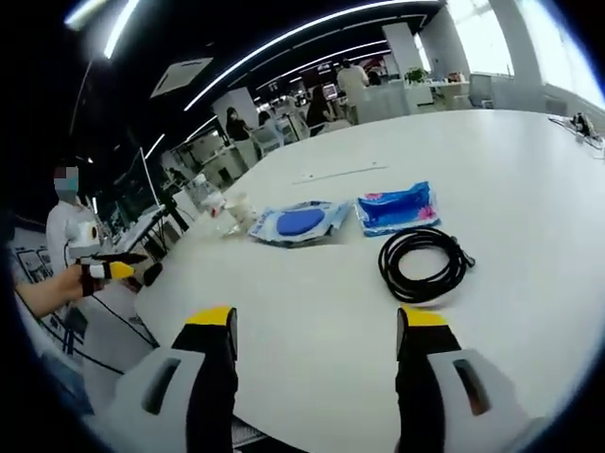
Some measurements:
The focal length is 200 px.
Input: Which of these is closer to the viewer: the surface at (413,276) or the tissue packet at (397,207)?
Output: surface at (413,276)
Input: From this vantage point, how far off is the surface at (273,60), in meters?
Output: 4.245
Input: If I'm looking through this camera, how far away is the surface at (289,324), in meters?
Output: 0.239
